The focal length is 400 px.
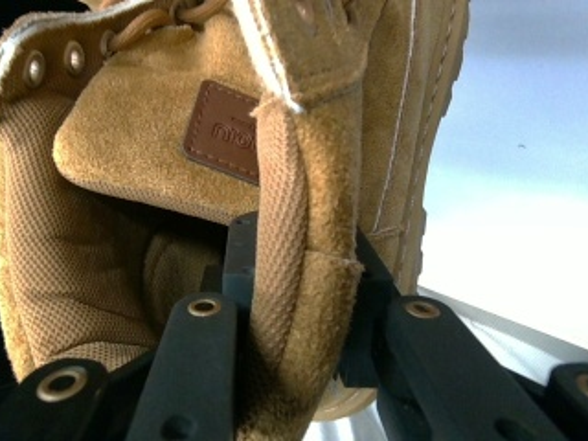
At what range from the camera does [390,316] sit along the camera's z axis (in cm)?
7.5

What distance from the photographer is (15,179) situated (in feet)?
0.297

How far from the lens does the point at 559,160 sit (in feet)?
1.023

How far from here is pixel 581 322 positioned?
1.020 feet

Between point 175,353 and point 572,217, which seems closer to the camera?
point 175,353

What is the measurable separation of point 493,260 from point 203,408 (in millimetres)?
339

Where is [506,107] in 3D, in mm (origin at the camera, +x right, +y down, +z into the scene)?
(166, -89, 329)

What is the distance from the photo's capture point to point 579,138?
0.997 feet

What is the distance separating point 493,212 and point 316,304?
12.24 inches

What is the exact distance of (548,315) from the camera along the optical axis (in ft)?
1.059

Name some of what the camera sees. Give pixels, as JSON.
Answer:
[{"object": "boot", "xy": [236, 184]}]

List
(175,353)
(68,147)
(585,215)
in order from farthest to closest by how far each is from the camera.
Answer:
(585,215)
(68,147)
(175,353)

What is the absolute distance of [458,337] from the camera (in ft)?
0.224

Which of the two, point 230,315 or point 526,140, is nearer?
point 230,315

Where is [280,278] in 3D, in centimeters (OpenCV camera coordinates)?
(-0.3, 1.0, 7.2)

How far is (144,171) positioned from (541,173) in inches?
12.46

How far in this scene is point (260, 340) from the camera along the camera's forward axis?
7.3 cm

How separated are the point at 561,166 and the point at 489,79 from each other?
0.283 ft
